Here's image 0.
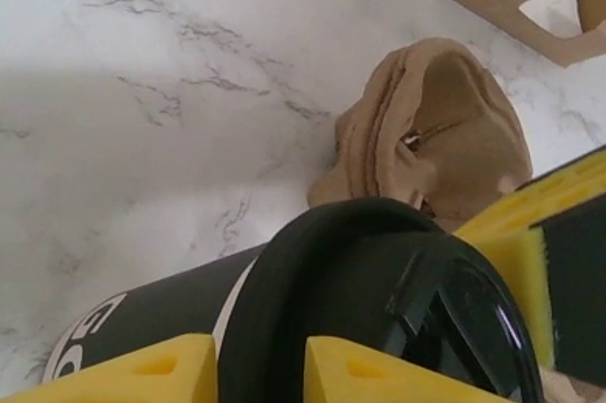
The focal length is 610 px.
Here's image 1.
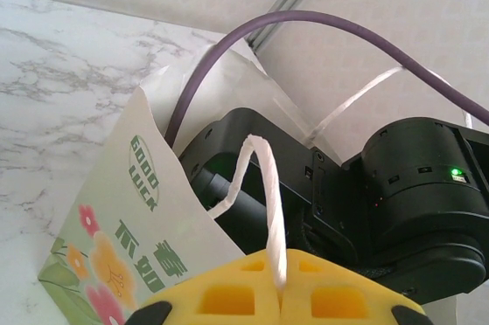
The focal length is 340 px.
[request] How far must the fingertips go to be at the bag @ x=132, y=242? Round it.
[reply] Approximately 0.13 m
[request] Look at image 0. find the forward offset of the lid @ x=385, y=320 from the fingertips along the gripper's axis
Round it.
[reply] Approximately 0.01 m
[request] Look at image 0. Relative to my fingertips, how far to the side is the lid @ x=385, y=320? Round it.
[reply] Right by 0.02 m
